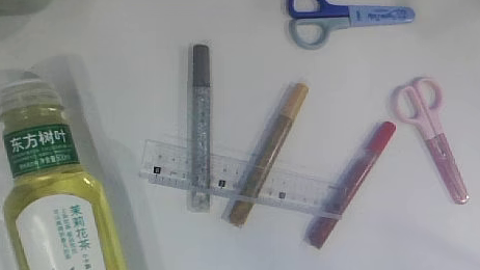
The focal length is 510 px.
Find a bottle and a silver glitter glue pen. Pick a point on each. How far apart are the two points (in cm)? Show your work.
Bottle: at (61, 231), depth ≈ 31.3 cm
Silver glitter glue pen: at (200, 127), depth ≈ 39.6 cm
Gap across the image ≈ 10.4 cm
Depth gap = 39.6 − 31.3 = 8.3 cm
Distance = √(gap across the image² + depth gap²) = √(10.4² + 8.3²) = 13.3 cm
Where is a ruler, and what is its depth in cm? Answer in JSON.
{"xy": [290, 190], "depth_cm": 42.1}
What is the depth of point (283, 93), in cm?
43.1
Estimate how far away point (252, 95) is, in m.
0.422
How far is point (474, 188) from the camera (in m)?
0.487
